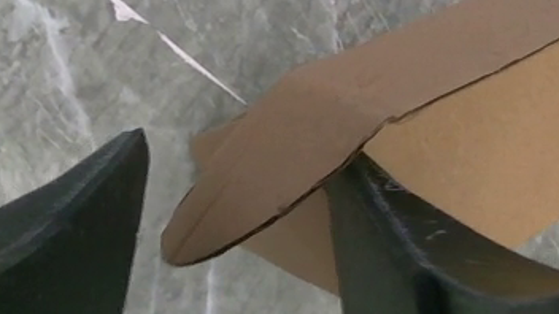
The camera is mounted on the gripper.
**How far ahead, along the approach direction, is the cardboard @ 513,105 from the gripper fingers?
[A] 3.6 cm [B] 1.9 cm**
B

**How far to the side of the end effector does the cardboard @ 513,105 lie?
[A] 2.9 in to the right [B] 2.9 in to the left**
A

